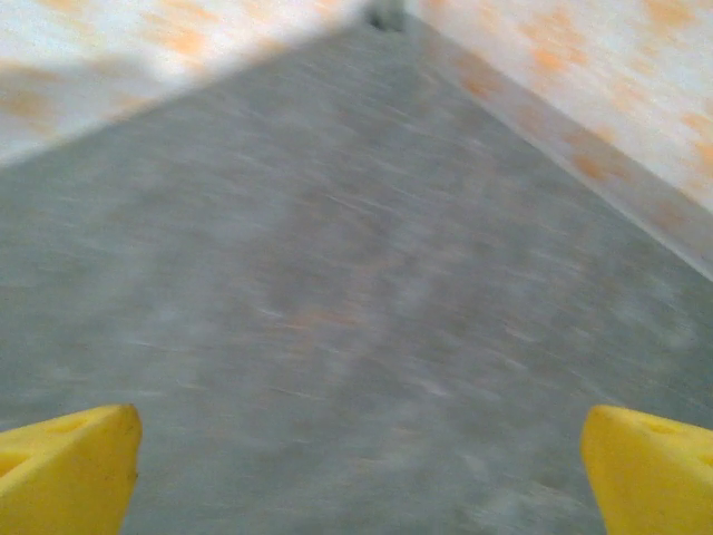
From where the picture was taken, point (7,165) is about 0.356 m away.
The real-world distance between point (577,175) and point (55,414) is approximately 0.349 m.
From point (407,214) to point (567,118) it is 0.161 m.
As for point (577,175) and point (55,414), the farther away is point (577,175).
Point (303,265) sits 0.273 m from the camera.
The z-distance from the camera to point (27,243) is 0.300 m.
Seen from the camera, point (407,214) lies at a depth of 0.289 m.
